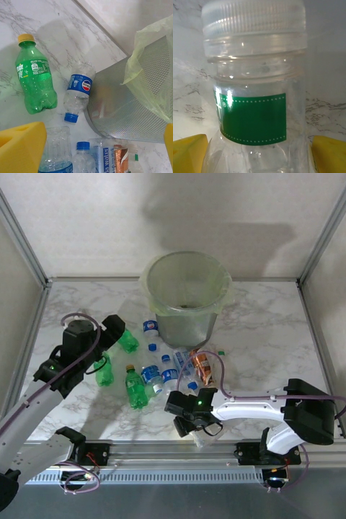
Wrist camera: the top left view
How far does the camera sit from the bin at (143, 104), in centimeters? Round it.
Its depth is about 25 centimeters.

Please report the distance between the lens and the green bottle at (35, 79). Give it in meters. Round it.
Roughly 0.26 meters from the viewpoint.

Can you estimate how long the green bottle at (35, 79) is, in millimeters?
close to 158 millimeters

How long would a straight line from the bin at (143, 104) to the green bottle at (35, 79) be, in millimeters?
I'd say 202 millimeters.

